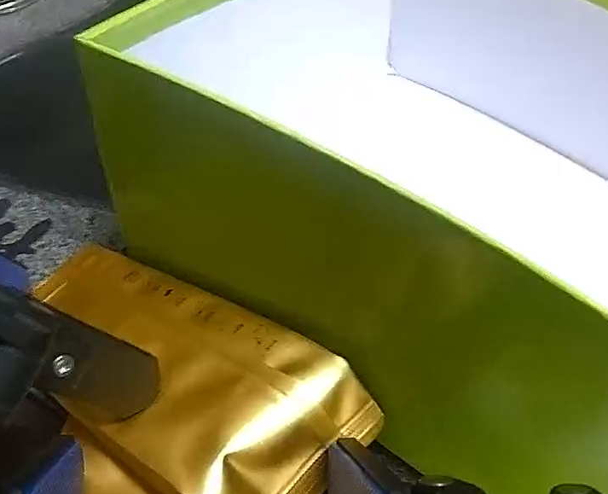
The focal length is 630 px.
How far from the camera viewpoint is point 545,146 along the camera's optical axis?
0.925 ft

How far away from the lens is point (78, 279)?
189mm

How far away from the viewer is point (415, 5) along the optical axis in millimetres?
286

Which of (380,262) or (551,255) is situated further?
(551,255)

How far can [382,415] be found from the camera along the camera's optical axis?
6.73 inches

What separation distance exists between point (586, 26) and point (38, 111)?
0.26 m

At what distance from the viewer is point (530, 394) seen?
12.7cm

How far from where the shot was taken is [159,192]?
0.18 m

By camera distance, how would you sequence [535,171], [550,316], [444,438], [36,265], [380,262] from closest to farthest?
[550,316] → [380,262] → [444,438] → [36,265] → [535,171]

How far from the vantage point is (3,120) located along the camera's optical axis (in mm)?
290

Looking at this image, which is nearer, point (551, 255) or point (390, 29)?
point (551, 255)

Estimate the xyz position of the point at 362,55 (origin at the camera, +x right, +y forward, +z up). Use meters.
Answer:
(0.030, 0.292, 0.091)

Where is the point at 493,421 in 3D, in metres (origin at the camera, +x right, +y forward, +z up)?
(0.045, 0.141, -0.040)

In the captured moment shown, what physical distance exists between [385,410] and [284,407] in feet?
0.11

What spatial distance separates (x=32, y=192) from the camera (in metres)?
0.26

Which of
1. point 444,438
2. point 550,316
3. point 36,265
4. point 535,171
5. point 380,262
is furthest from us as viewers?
point 535,171

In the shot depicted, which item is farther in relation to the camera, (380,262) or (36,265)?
(36,265)

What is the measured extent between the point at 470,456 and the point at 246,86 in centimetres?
15.3

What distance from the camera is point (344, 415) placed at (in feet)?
0.52

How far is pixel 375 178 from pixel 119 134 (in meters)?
0.09

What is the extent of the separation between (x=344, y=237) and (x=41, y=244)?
147mm

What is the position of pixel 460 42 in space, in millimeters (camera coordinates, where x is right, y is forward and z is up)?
(76, 283, 96)

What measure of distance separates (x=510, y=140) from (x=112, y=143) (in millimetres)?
185
